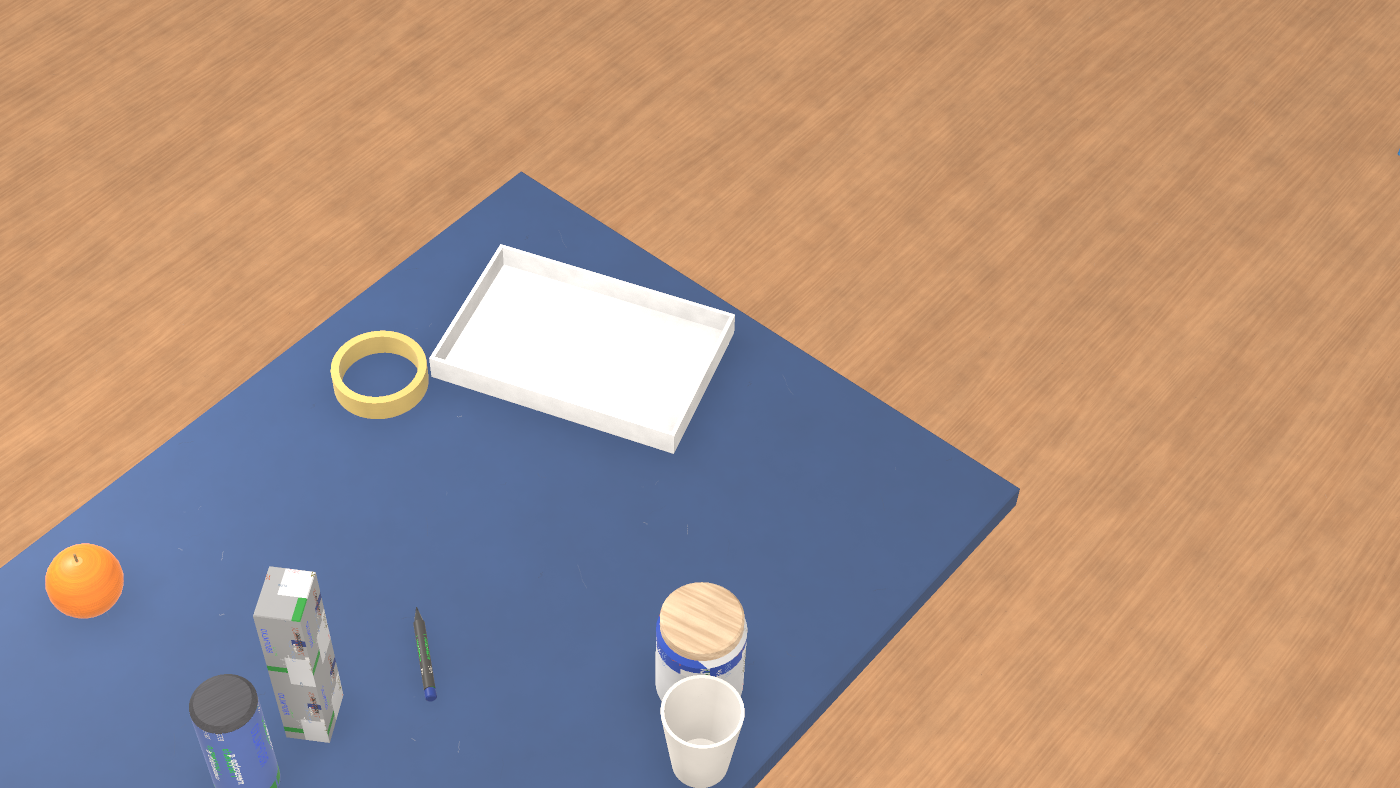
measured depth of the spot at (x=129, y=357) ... 2.88 meters
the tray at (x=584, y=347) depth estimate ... 1.94 meters
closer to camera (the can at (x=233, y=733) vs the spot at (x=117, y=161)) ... the can at (x=233, y=733)
